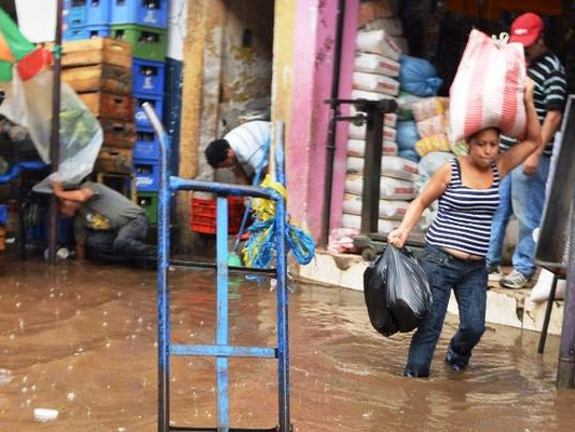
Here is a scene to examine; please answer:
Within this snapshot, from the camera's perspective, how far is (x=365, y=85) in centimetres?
1623

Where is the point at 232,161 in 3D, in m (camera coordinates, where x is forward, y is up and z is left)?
(16.85, 0.53, 0.54)

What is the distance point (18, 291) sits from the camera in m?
14.0

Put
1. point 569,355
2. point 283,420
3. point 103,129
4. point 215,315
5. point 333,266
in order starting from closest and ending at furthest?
point 283,420 → point 569,355 → point 215,315 → point 333,266 → point 103,129

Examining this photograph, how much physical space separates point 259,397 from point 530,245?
15.9 ft

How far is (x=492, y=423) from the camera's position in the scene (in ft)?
25.3

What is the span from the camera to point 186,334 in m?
11.1

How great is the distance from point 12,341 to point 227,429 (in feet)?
16.6

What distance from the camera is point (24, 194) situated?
18.5m

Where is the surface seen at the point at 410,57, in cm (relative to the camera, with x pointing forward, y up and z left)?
(1670, 153, -119)

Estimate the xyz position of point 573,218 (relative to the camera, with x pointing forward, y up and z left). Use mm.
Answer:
(8752, -14, -1453)

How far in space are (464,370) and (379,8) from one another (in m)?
7.40

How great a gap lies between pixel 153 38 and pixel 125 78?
131 cm

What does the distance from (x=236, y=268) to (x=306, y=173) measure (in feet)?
34.5

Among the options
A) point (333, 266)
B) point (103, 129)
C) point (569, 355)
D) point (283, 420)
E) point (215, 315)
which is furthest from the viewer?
point (103, 129)

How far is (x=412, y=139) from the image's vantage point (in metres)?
16.3

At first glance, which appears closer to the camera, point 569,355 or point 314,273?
point 569,355

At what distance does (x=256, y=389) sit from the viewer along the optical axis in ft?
27.5

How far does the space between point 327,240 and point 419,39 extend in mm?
2508

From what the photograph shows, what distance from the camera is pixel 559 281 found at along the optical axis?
1161 centimetres

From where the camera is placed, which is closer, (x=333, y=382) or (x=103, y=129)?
(x=333, y=382)

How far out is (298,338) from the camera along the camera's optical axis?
11.0 m

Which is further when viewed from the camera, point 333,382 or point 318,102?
point 318,102
